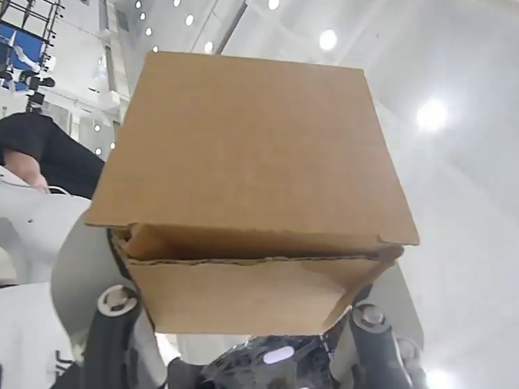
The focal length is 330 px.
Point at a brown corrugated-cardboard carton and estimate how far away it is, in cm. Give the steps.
Pixel: (248, 196)
Edge pixels: (98, 186), (409, 211)
Apparent size = sqrt((409 - 98)^2 + (211 - 186)^2) = 312 px
True size: about 7.8 cm
Depth = focal length * true size / apparent size = 330 * 7.8 / 312 = 8.2 cm
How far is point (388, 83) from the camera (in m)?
5.088
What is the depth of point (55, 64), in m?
6.610
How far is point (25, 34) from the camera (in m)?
5.402
